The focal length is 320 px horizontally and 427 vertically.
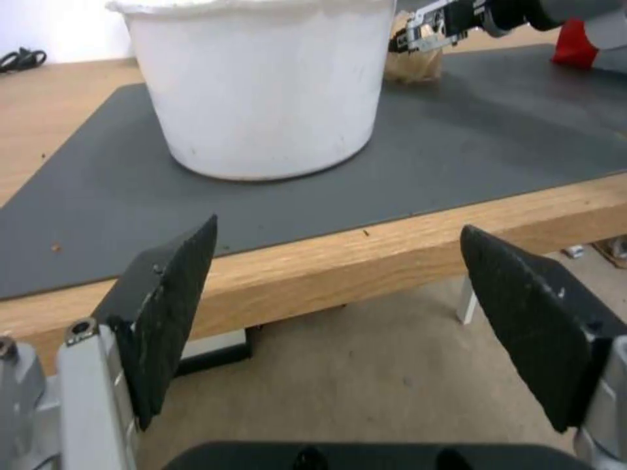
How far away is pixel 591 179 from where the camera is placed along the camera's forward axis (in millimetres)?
236

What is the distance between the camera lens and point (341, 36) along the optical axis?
0.654 ft

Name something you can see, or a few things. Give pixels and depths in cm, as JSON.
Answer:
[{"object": "ball", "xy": [411, 61], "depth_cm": 41.1}]

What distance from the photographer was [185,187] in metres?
0.238

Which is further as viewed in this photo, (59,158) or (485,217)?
(59,158)

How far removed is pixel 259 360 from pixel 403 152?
3.068ft

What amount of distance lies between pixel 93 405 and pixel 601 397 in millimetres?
112

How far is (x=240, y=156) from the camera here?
0.729 ft

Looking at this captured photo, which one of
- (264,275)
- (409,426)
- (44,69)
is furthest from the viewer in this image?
(409,426)

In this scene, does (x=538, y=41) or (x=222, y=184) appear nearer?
(x=222, y=184)

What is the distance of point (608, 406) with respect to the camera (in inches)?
2.90

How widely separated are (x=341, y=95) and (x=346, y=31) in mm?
32

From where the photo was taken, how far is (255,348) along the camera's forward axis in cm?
112.6

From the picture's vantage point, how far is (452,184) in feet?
0.764

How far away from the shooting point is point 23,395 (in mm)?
71

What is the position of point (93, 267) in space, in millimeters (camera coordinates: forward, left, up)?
(177, 123, -14)

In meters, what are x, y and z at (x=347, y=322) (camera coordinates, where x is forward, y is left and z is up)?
(1.204, -0.129, -0.248)

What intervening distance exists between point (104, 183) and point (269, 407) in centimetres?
84.4
